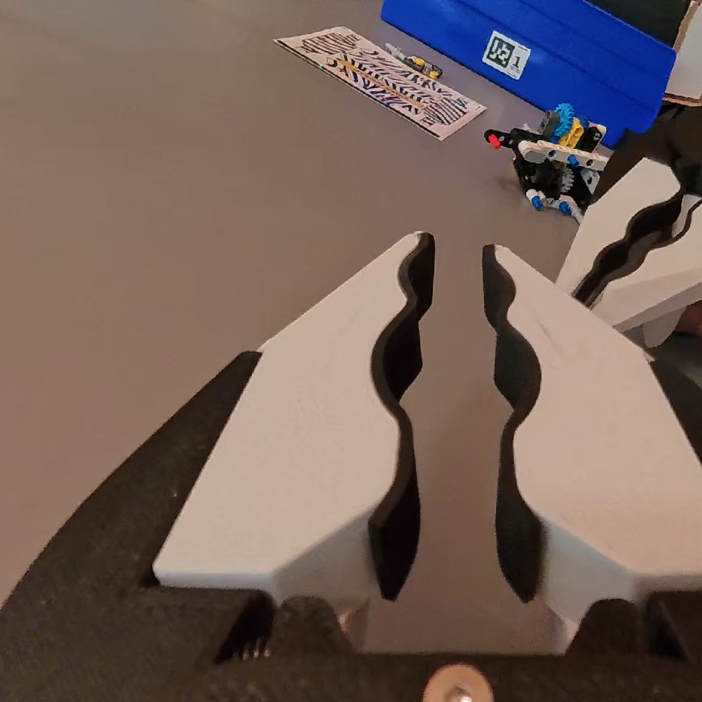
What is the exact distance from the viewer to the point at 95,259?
9.46 inches

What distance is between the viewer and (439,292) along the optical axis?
286mm

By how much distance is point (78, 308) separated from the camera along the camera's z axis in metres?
0.223

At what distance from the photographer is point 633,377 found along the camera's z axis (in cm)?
8.5

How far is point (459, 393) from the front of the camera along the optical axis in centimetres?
24.2

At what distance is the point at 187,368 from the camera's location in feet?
0.711

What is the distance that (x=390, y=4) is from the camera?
0.552m

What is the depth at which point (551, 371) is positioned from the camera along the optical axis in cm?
8.8

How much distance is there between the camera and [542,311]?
0.101 m

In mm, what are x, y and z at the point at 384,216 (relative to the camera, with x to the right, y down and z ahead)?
(22, -75, 319)

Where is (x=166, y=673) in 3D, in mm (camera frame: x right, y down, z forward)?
(-16, 29, 63)

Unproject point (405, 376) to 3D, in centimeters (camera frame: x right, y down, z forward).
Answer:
(1.1, 0.4, 10.9)
